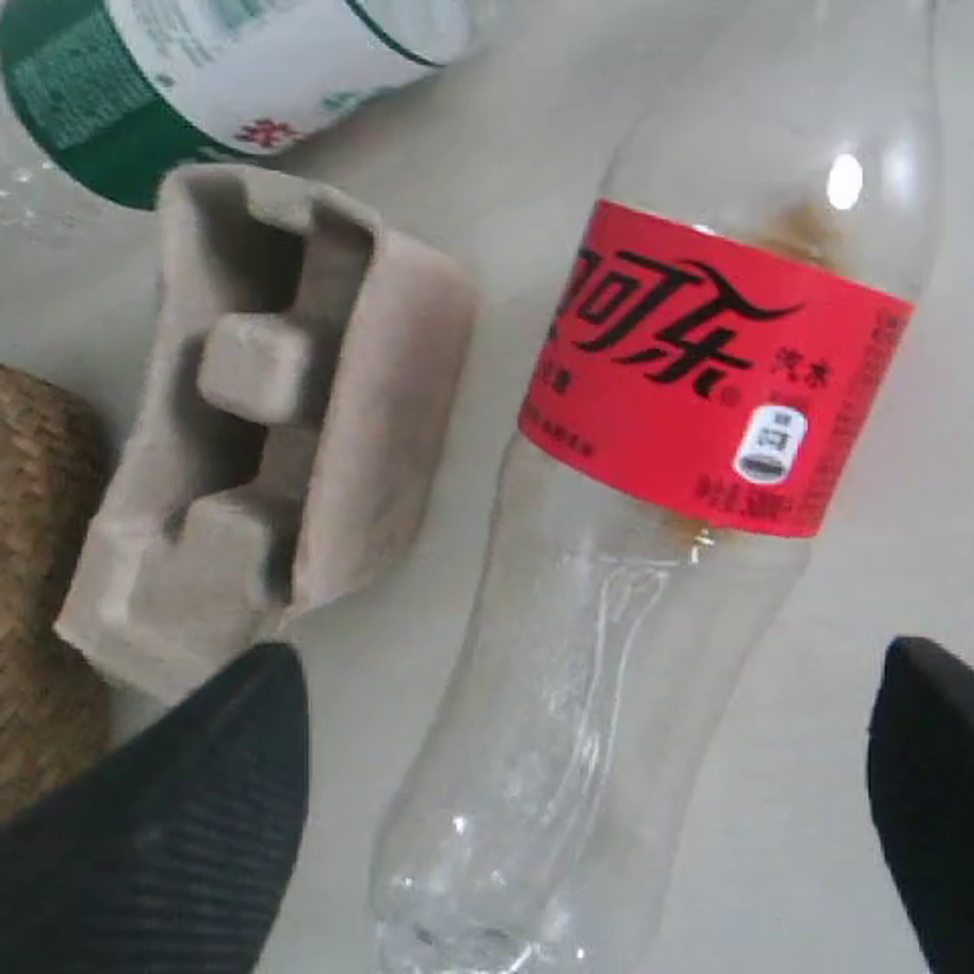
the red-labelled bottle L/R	right
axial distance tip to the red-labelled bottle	5.4 cm
